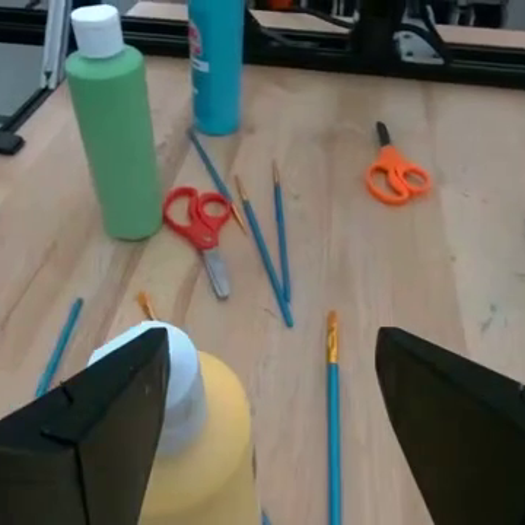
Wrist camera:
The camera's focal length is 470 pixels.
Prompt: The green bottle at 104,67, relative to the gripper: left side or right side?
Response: left

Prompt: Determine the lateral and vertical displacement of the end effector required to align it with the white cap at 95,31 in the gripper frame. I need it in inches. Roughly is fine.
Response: left: 3, then up: 3

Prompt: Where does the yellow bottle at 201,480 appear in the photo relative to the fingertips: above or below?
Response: below

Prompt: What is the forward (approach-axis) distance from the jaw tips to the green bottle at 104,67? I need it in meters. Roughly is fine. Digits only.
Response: 0.21

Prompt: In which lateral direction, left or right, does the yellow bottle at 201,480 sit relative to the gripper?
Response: left

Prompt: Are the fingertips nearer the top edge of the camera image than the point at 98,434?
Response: yes

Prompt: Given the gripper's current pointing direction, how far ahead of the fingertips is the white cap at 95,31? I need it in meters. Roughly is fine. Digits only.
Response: 0.20

